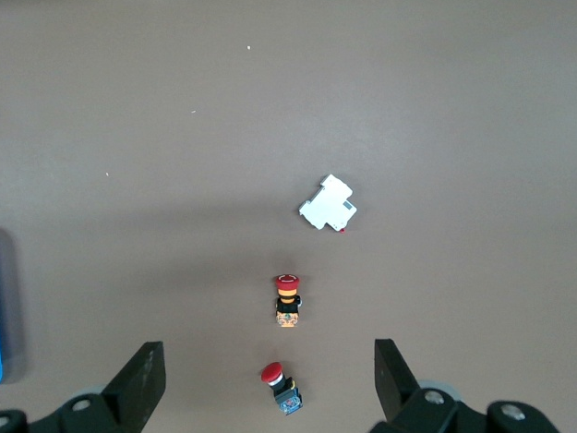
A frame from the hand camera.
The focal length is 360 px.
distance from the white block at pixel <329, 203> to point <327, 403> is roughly 34.7cm
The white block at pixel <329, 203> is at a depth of 53.3cm.
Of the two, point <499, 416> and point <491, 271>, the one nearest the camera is point <499, 416>.
